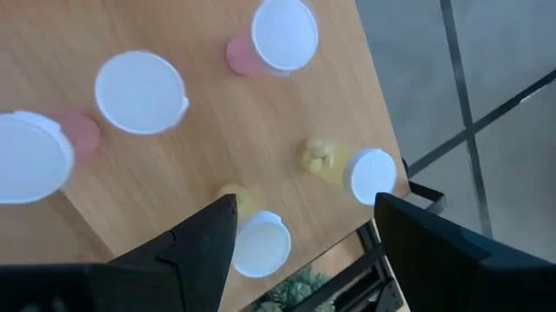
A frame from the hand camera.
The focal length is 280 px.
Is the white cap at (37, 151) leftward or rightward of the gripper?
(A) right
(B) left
B
